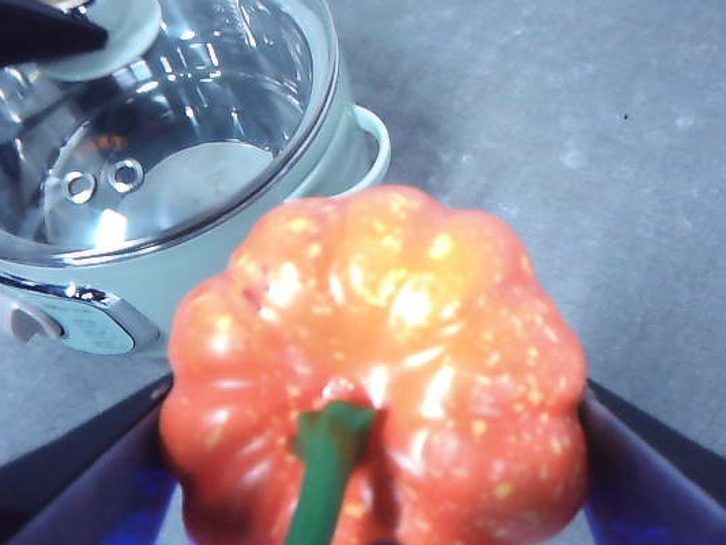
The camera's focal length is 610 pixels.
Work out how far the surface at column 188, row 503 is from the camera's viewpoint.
9.6 centimeters
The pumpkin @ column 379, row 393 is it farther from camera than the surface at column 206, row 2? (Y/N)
N
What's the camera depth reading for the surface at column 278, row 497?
8.1 centimeters
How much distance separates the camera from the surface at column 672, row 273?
39.3 centimeters
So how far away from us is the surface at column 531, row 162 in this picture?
44.9 centimeters
